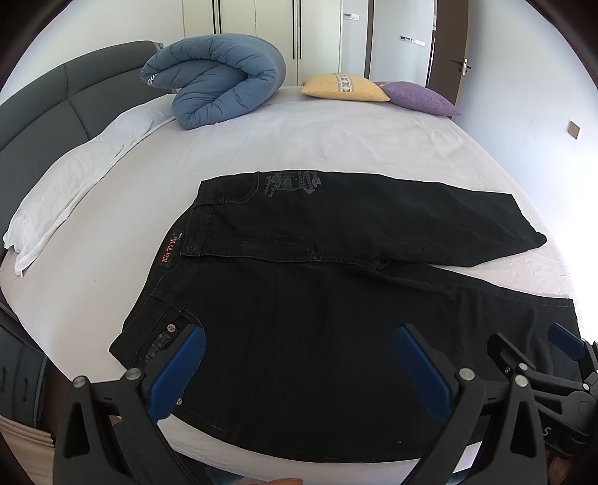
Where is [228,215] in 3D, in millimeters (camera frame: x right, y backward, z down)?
(-105, -344, -61)

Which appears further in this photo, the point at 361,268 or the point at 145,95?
the point at 145,95

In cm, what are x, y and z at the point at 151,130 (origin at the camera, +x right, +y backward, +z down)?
(-74.6, -87.6, -63.9)

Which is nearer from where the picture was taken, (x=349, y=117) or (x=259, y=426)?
(x=259, y=426)

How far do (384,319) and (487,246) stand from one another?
0.848 ft

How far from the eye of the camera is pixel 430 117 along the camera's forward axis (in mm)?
826

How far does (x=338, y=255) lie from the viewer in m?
0.294

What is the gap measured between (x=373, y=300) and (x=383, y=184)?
255 millimetres

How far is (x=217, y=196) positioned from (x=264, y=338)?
0.846ft

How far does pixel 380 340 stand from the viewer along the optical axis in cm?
22.1

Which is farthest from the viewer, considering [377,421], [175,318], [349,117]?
[349,117]

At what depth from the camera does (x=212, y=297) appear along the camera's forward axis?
10.07 inches

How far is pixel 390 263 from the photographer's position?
0.285m

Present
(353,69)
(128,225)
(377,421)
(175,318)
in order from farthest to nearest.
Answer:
(353,69) > (128,225) > (175,318) > (377,421)

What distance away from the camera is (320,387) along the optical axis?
0.193m

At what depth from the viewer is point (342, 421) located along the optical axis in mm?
169

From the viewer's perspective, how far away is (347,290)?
262 mm

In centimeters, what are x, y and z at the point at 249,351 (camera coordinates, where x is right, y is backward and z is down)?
(-4.9, -21.8, 10.0)

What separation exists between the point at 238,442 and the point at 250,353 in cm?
9.8

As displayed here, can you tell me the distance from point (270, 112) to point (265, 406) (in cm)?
94.8

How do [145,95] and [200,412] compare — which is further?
[145,95]

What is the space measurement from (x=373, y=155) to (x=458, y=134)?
59.3 centimetres

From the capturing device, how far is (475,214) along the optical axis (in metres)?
0.345
